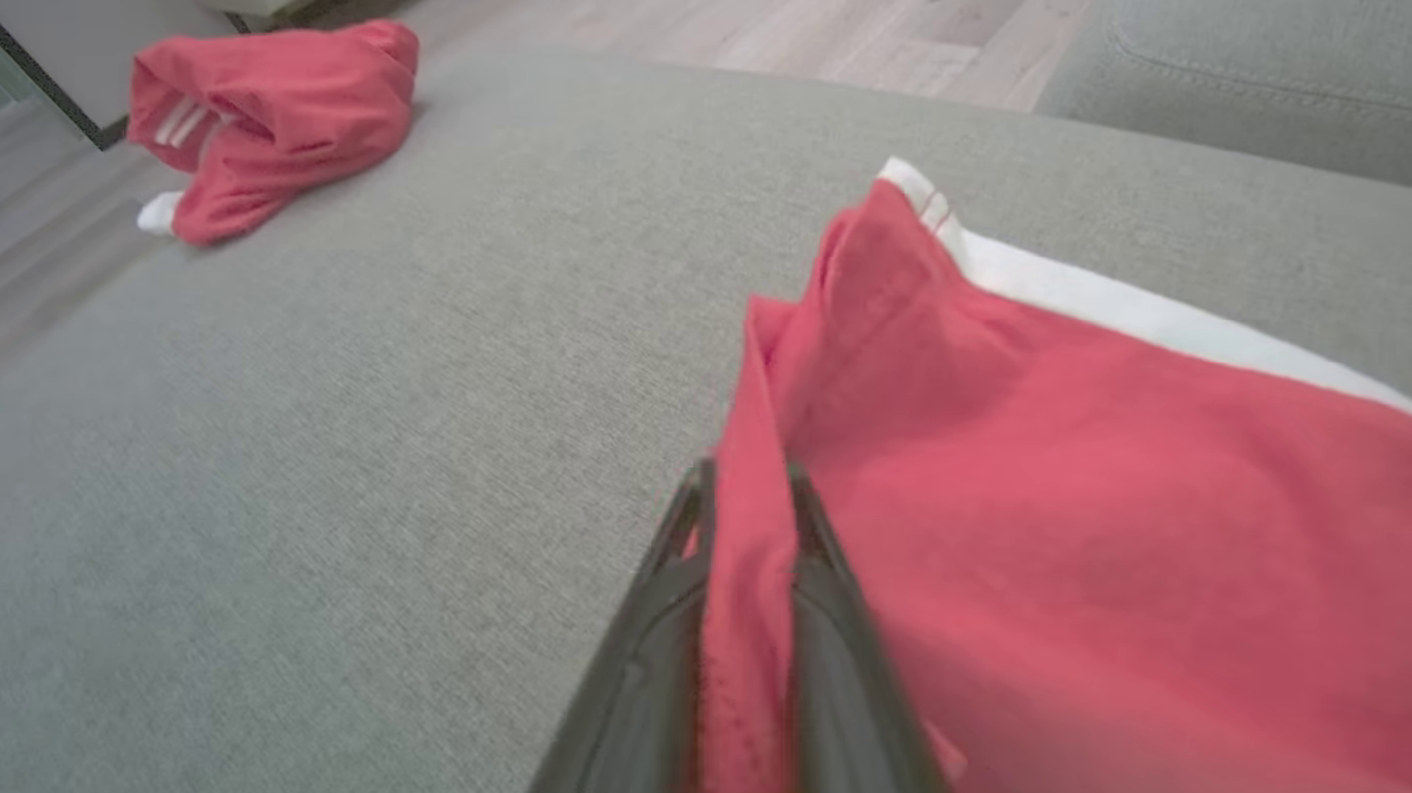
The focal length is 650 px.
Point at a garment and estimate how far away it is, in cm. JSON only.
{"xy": [269, 111], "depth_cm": 33.6}
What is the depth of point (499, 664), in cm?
17.0
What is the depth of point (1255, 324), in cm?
18.1
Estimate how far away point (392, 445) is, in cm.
22.4
